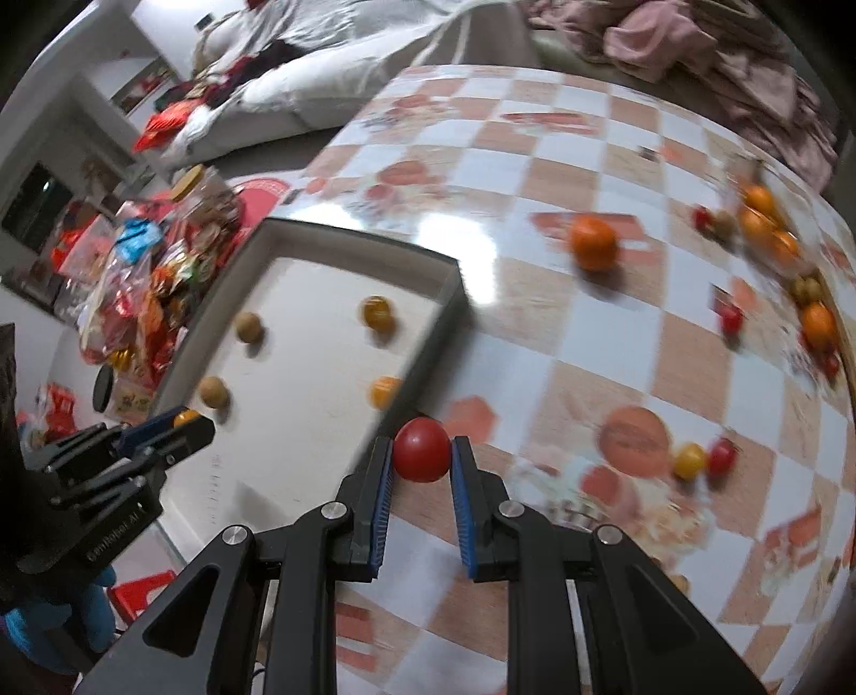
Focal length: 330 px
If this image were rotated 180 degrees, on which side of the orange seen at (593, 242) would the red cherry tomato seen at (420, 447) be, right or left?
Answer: Right
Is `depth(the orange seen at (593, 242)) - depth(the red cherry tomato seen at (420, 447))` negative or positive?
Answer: Positive
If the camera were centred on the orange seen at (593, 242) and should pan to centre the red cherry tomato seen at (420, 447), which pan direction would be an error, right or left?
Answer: Right
